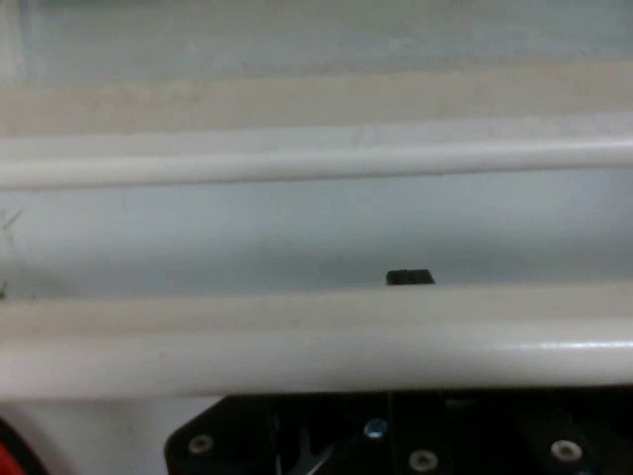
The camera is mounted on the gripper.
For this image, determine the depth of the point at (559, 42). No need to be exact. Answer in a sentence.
The depth is 0.31 m.
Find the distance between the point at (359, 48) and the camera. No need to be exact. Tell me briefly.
Looks like 0.31 m.
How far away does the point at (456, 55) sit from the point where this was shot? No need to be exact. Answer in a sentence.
The depth is 0.31 m.
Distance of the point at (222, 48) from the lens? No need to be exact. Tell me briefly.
Close to 0.31 m.
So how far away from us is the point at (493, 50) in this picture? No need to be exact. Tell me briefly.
Close to 0.31 m.
